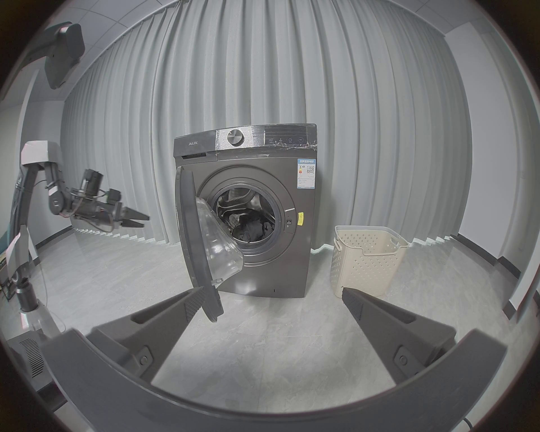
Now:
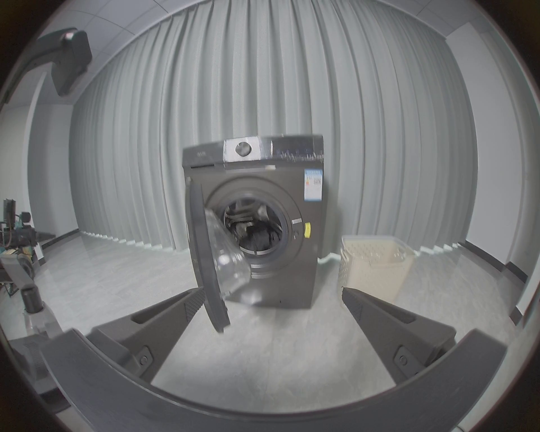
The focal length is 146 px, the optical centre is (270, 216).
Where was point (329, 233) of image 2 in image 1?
[322, 223]
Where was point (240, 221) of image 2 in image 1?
[233, 211]
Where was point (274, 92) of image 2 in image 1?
[268, 82]
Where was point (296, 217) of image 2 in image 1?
[289, 207]
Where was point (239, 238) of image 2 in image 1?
[232, 229]
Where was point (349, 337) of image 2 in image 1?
[343, 326]
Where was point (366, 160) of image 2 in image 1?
[360, 151]
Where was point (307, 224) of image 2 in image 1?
[300, 213]
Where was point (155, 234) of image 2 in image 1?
[148, 227]
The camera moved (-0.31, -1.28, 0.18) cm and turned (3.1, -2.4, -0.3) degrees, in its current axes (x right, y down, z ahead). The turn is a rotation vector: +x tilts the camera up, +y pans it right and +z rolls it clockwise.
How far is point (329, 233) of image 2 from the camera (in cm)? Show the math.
In image 1: (322, 223)
Lens distortion: small
Without the rotation = (322, 223) rotated by (-3.1, 2.4, 0.3) degrees = (329, 231)
Disparity in y = 231 − 233 = -2 px, too small to triangulate
Estimated depth ≈ 110.2 cm
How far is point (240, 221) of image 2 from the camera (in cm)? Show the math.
In image 1: (233, 211)
Lens distortion: small
Without the rotation = (233, 211) rotated by (-3.1, 2.4, 0.3) degrees = (239, 219)
Disparity in y = 219 − 221 = -2 px, too small to triangulate
Estimated depth ≈ 91.2 cm
